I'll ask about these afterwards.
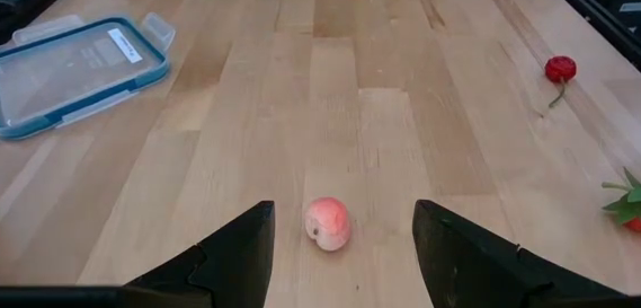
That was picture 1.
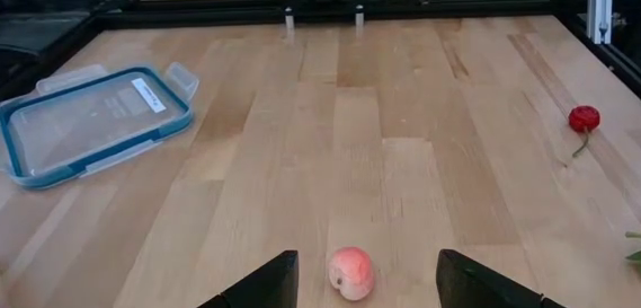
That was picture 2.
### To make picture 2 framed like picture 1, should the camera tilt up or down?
down

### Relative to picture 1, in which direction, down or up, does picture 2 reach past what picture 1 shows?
up

